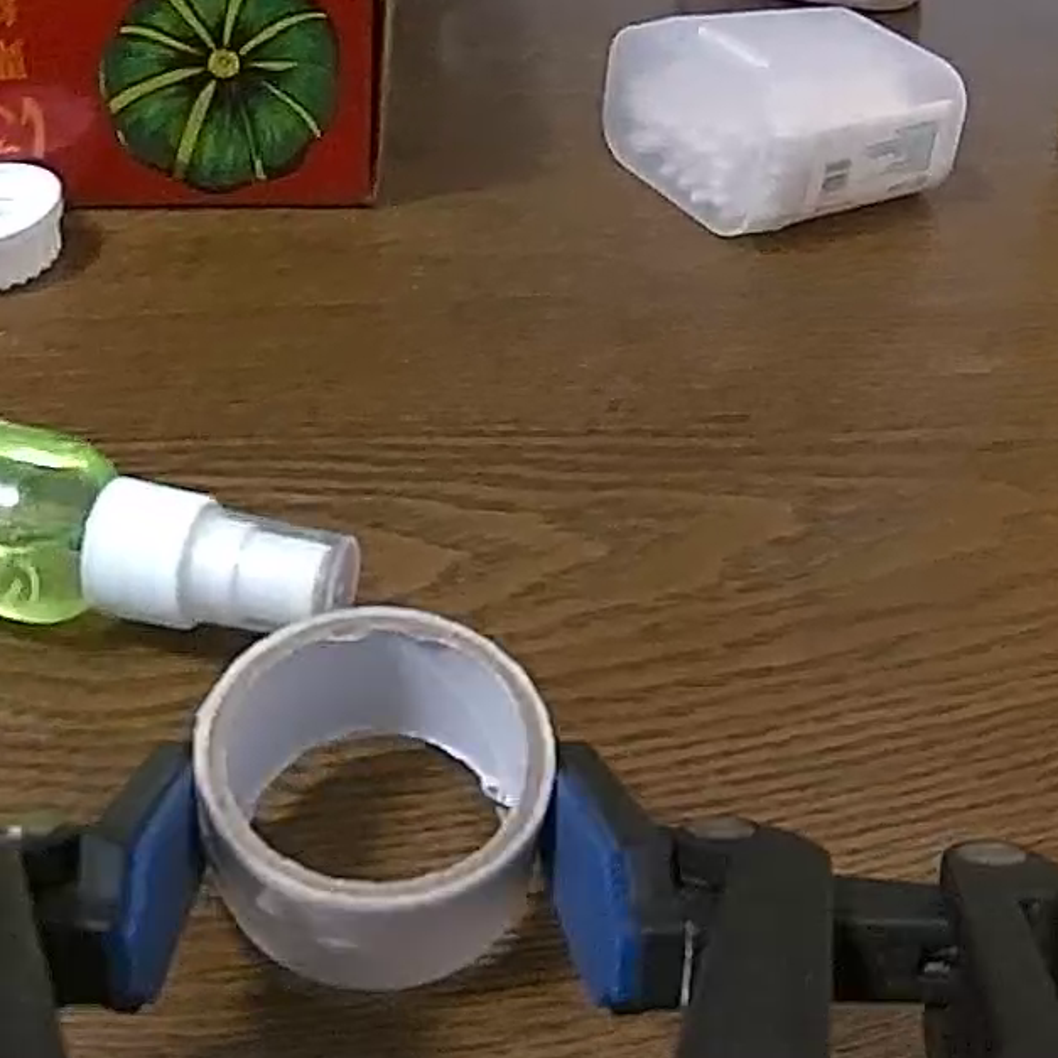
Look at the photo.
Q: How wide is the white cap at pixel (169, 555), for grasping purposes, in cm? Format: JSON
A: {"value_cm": 1.8}
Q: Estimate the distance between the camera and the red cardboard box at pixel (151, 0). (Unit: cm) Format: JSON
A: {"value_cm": 28.6}
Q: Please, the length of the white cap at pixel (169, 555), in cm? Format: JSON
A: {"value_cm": 4.4}
